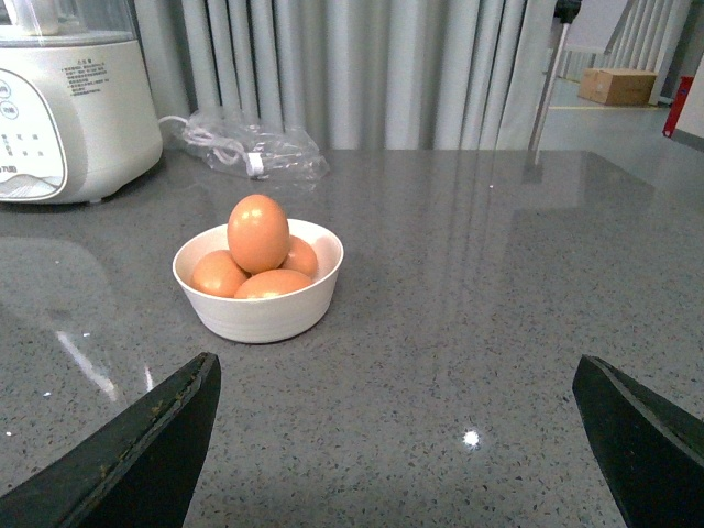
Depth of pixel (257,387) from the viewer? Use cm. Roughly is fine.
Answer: about 26 cm
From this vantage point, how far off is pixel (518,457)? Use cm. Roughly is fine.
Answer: about 22 cm
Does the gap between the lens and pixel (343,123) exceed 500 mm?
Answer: yes
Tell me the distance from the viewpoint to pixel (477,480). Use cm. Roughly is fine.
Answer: about 21 cm
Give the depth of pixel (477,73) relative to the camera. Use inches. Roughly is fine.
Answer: about 26 in
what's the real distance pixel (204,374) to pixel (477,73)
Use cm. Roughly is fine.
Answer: about 69 cm
